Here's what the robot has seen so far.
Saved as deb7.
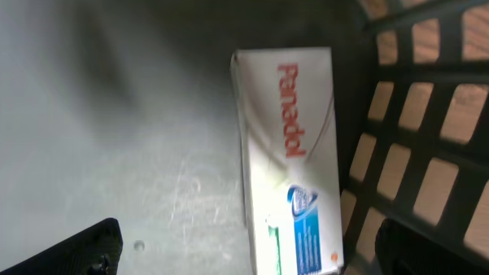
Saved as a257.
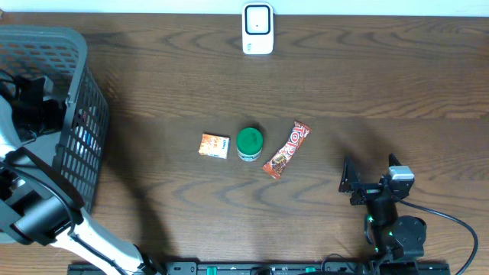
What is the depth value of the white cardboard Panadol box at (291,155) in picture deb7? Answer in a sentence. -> In camera coordinates, the white cardboard Panadol box at (291,155) in picture deb7 has a depth of 13.8 centimeters.
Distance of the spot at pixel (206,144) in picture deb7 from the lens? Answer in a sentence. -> The z-distance from the camera to the spot at pixel (206,144) in picture deb7 is 15.9 centimeters.
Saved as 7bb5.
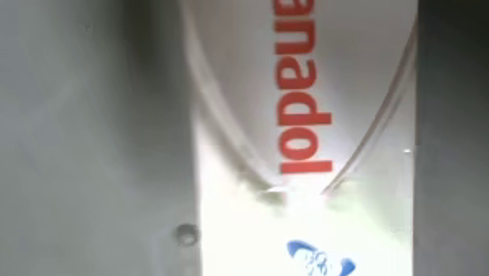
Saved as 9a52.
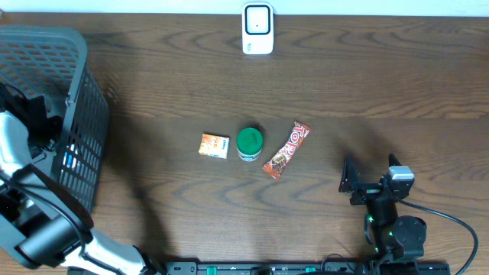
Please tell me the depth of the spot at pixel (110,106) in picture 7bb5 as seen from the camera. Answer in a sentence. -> The distance between the camera and the spot at pixel (110,106) in picture 7bb5 comes out to 14.5 centimeters.
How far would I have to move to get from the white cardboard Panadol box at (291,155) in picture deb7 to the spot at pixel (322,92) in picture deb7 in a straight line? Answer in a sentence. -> The spot at pixel (322,92) in picture deb7 lies at a distance from the white cardboard Panadol box at (291,155) in picture deb7 of about 3.8 centimeters.
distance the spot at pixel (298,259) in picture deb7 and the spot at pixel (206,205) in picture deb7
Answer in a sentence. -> The 3D distance between the spot at pixel (298,259) in picture deb7 and the spot at pixel (206,205) in picture deb7 comes to 6.4 centimeters.
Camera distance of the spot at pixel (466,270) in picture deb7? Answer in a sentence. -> The camera sees the spot at pixel (466,270) in picture deb7 at a depth of 5.9 centimeters.
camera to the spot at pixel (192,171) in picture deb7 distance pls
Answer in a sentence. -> Judging by eye, the spot at pixel (192,171) in picture deb7 is 16.2 centimeters from the camera.
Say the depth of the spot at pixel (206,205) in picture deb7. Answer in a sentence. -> The depth of the spot at pixel (206,205) in picture deb7 is 16.8 centimeters.
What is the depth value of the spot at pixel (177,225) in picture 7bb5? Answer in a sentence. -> The spot at pixel (177,225) in picture 7bb5 sits 15.1 centimeters from the camera.
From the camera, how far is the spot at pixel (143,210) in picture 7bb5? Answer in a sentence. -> The distance between the lens and the spot at pixel (143,210) in picture 7bb5 is 15.1 centimeters.
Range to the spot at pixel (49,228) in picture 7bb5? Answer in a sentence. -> The range from the camera to the spot at pixel (49,228) in picture 7bb5 is 15.7 centimeters.
